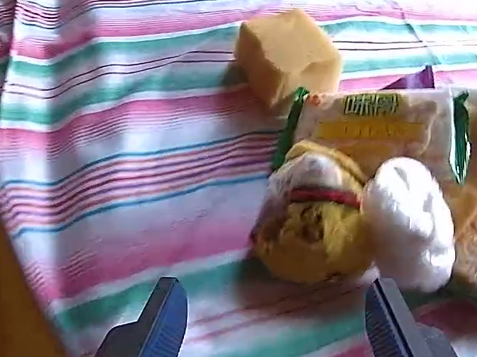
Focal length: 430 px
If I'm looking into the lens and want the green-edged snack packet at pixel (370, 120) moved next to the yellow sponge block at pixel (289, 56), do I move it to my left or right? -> right
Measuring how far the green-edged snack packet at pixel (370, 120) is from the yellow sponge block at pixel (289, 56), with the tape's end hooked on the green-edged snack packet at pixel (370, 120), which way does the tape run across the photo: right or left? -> left
